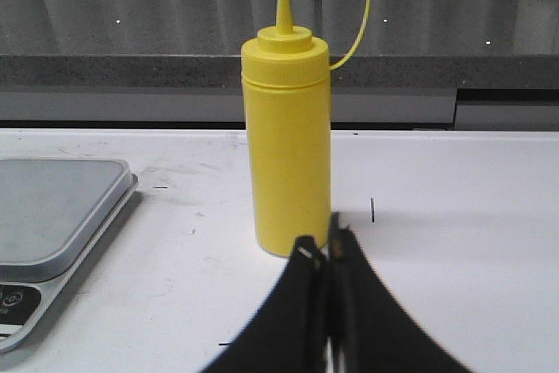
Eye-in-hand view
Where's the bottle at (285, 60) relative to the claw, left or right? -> Left.
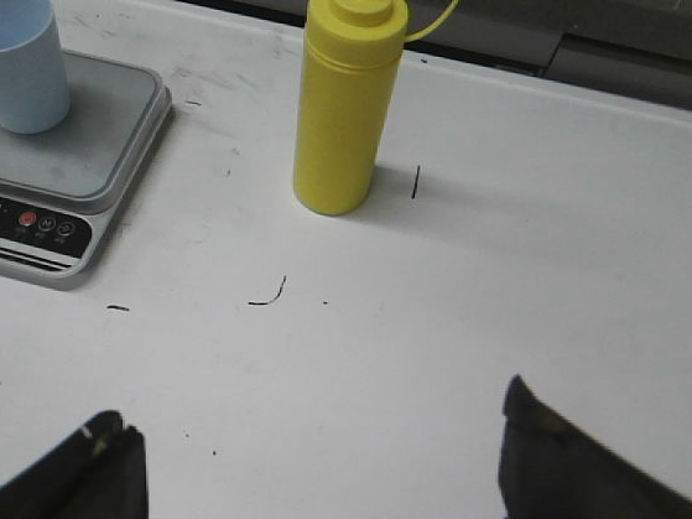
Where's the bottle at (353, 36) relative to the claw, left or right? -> Right.
